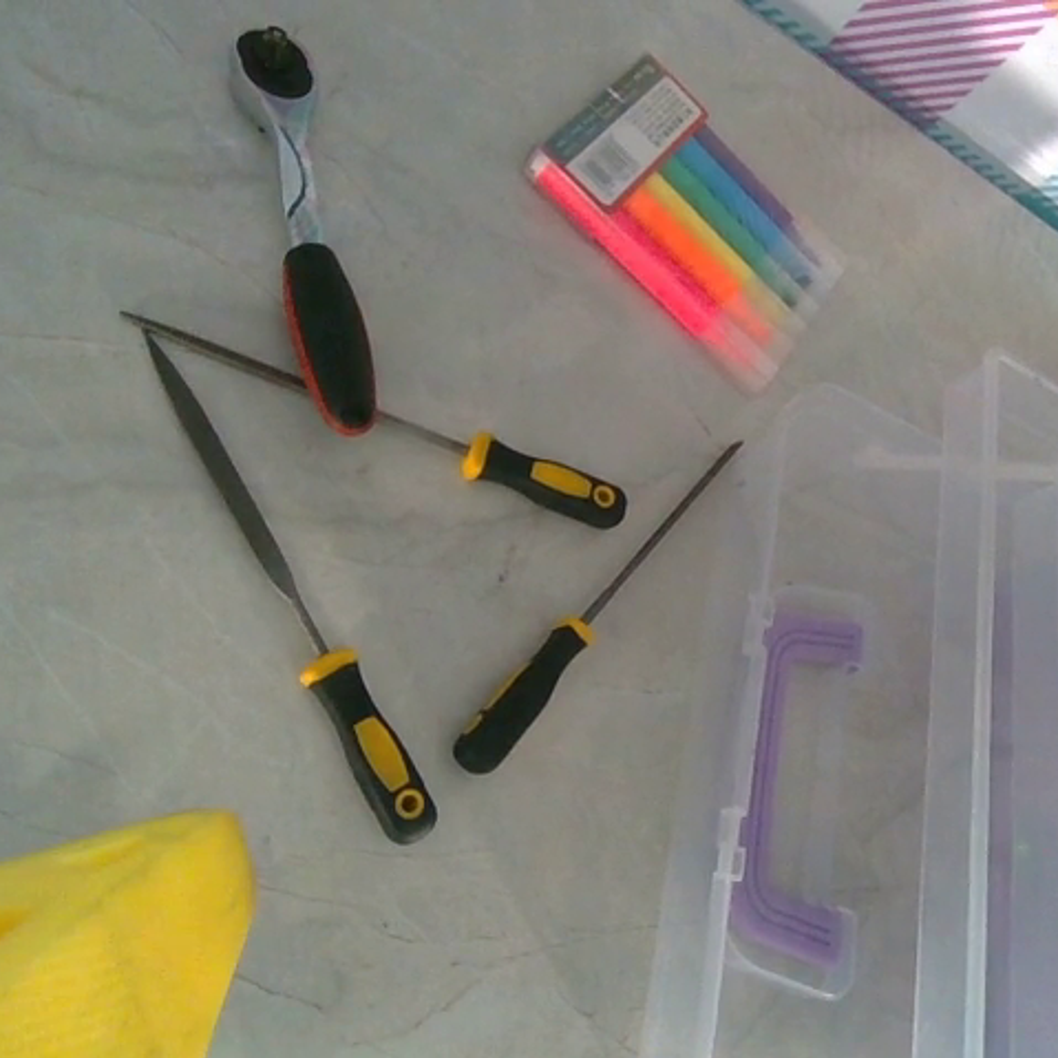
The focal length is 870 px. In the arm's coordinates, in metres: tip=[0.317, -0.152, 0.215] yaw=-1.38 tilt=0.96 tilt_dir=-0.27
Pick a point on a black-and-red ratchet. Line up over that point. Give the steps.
Black-and-red ratchet: at (319, 277)
Going straight down, the gripper lands at: (299, 863)
Gap right in the image ~ -0.022 m, after correcting for the viewing angle (in raw pixels, the point is right of the landing spot)
Gap up in the image ~ 0.177 m
Image right, in the arm's axes = (cos(yaw), sin(yaw)) = (cos(-1.38), sin(-1.38)) = (0.190, -0.982)
Image up, in the arm's axes = (-sin(yaw), cos(yaw)) = (0.982, 0.190)
Move = gap right * image right + gap up * image up = -0.022 * (0.190, -0.982) + 0.177 * (0.982, 0.190) = (0.170, 0.055) m
Target = tip + move = (0.317, -0.152) + (0.170, 0.055) = (0.487, -0.097) m
Length of the move = sqrt(0.170**2 + 0.055**2) = 0.179 m
Lined up to begin with (within 0.02 m)? 0.179 >= 0.02, so no
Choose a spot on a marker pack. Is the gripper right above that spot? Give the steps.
Marker pack: at (683, 221)
Going straight down, the gripper lands at: (299, 863)
Gap right in the image ~ 0.117 m
Gap up in the image ~ 0.257 m
Image right, in the arm's axes = (cos(yaw), sin(yaw)) = (cos(-1.38), sin(-1.38)) = (0.190, -0.982)
Image up, in the arm's axes = (-sin(yaw), cos(yaw)) = (0.982, 0.190)
Move = gap right * image right + gap up * image up = 0.117 * (0.190, -0.982) + 0.257 * (0.982, 0.190) = (0.275, -0.066) m
Target = tip + move = (0.317, -0.152) + (0.275, -0.066) = (0.592, -0.218) m
Length of the move = sqrt(0.275**2 + (-0.066)**2) = 0.283 m
Lined up (within 0.02 m)? 0.283 >= 0.02, so no
